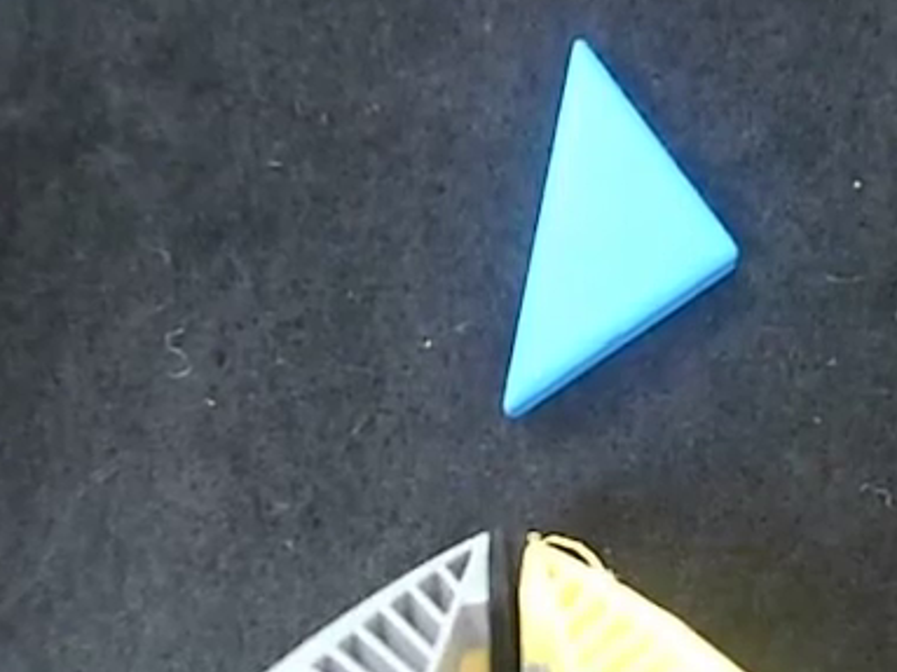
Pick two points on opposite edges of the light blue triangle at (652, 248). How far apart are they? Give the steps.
Actual size ≈ 2.4 cm
Edge pixels: (534, 226), (737, 265)
Size in the image = √((737 - 534)² + (265 - 226)²) = 207 px
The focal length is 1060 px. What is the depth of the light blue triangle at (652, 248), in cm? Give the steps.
Depth = focal length · actual size / size in the image = 1060 · 2.4 / 207 = 12.3 cm
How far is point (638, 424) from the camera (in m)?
0.133
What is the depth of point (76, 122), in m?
0.142
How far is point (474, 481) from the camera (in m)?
0.134
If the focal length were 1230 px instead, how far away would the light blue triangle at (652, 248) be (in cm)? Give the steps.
Depth = focal length · actual size / size in the image = 1230 · 2.4 / 207 = 14.3 cm
